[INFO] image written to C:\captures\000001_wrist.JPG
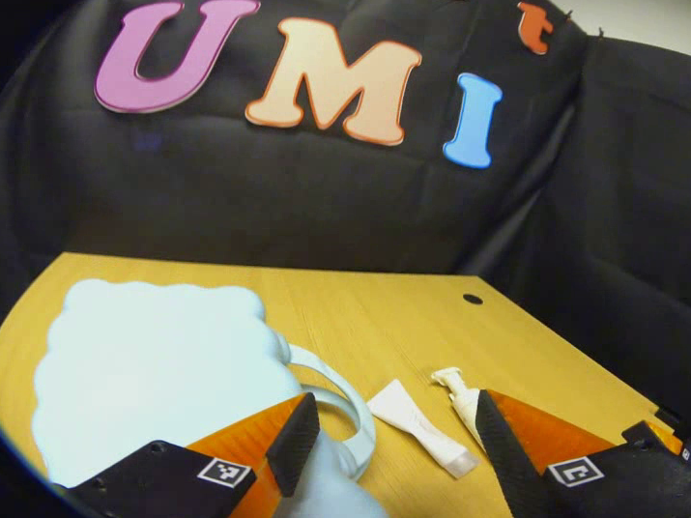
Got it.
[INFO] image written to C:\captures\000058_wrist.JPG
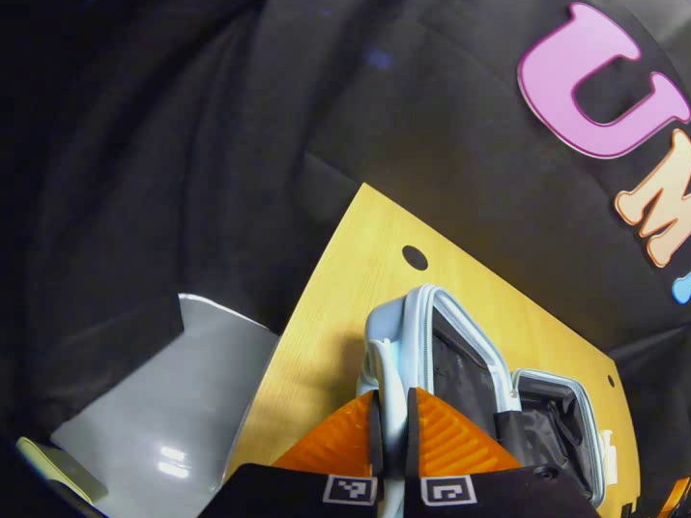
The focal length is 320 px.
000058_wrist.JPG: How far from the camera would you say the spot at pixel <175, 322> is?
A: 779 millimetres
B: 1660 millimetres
A: 779 millimetres
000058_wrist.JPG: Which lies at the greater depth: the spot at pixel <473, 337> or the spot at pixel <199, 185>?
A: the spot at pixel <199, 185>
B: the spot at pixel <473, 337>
A: the spot at pixel <199, 185>
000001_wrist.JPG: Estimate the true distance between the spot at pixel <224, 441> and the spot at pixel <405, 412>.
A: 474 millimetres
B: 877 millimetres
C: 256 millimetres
C: 256 millimetres
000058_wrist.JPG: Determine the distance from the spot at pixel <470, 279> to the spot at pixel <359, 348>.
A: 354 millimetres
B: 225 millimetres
A: 354 millimetres
